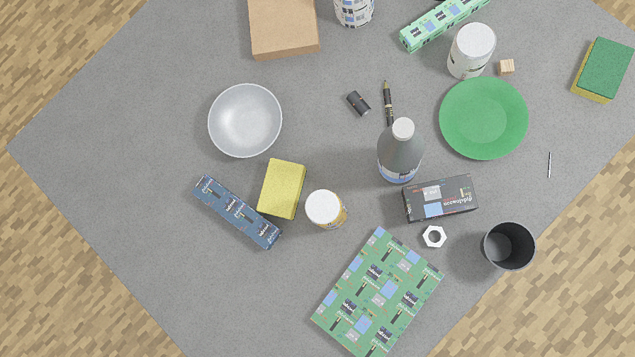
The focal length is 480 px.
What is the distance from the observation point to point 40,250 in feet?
5.966

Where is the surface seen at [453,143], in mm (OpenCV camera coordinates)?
(264, -68, 931)

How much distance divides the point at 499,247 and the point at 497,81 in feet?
1.055

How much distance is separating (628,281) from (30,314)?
2074 millimetres

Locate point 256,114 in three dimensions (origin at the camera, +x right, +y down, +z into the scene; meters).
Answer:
(-0.127, -0.135, 1.009)

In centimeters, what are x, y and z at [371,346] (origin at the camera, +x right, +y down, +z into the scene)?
(9.9, 31.0, 88.5)

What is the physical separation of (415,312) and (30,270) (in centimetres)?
156.8

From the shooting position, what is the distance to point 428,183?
872 millimetres

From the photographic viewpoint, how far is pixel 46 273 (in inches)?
70.88

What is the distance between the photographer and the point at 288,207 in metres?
0.931

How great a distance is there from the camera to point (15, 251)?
1.832 metres

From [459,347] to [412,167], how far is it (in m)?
1.015

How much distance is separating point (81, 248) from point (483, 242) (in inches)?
60.26

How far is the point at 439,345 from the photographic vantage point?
1.572m

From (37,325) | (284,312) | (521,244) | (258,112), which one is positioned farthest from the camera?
(37,325)

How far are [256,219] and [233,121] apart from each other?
8.73 inches

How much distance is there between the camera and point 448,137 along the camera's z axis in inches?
36.76

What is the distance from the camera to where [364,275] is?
90.7cm

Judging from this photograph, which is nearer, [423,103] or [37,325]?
[423,103]

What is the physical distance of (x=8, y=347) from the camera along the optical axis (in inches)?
69.86

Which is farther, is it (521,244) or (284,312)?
(284,312)

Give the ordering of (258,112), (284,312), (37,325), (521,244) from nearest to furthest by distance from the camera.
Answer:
(521,244) < (284,312) < (258,112) < (37,325)

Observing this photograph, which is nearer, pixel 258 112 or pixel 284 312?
pixel 284 312
